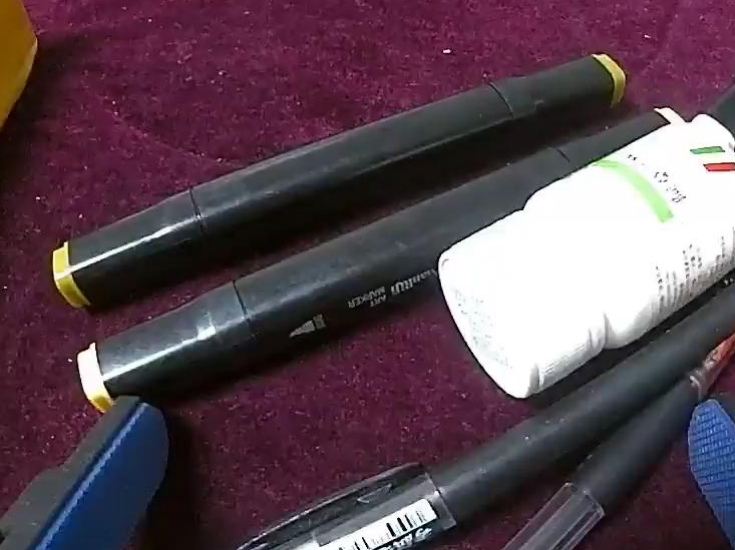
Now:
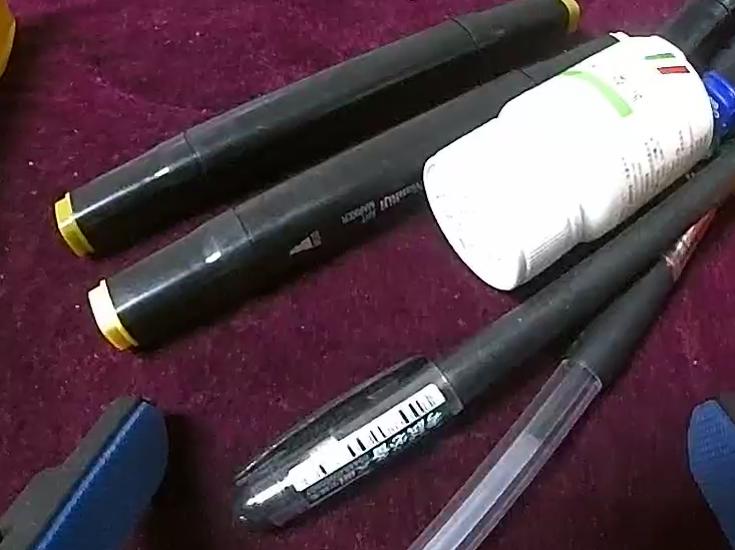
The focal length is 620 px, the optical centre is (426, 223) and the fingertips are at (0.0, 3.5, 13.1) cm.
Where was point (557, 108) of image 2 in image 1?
[589, 204]
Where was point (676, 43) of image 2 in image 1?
[726, 123]
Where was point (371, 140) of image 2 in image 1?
[388, 218]
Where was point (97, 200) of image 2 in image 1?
[95, 255]
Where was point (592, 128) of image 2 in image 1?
[625, 231]
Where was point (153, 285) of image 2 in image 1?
[143, 355]
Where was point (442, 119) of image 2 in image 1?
[467, 199]
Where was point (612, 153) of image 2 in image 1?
[645, 261]
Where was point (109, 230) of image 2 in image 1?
[105, 287]
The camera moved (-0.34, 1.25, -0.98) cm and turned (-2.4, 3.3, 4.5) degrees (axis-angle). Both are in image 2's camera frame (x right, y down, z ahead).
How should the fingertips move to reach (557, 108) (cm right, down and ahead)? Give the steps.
In image 1: (589, 204)
Lens distortion: small
Without the rotation = (589, 204) rotated by (2.4, -3.3, -4.5) degrees = (549, 167)
Shift in y = 167 - 108 = 59 px
Pixels from centre = 167 - 223 = -56 px
Depth = (focal length × move down - pixels from centre × move ahead) / shift = (620 × 1.25 - (-56) × (-0.98)) / 59 = (775 - 54.88) / 59 = 720.12 / 59 = 12.2 cm
Right of the camera = (x - centre x) × depth / focal length = (557 - 426) × 12.2 / 620 = 2.6 cm
Down from the camera = (y - centre y) × depth / focal length = (108 - 223) × 12.2 / 620 = -2.3 cm
From the fingertips = (right, down, depth) - fingertips = (2.6, -2.3, 12.2) - (0.0, 3.5, 13.1) = (2.6, -5.8, -0.9) cm
Would the fingertips close on that exact spot? no
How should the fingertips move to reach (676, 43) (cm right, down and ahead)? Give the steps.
In image 1: (726, 123)
Lens distortion: too large to triangulate
Depth by eye ≈ 15.2 cm
Right of the camera ≈ 6.7 cm
Down from the camera ≈ -4.8 cm
From the fingertips = (right, down, depth) - fingertips = (6.7, -4.8, 15.2) - (0.0, 3.5, 13.1) = (6.7, -8.3, 2.1) cm
Would the fingertips close on that exact spot? no
